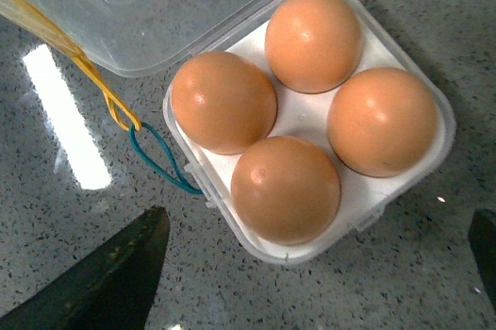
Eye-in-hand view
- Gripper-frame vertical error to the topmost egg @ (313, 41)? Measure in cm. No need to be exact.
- You'd move 3 cm up.
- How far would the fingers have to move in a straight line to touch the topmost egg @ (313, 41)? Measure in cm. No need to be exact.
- 7 cm in a straight line.
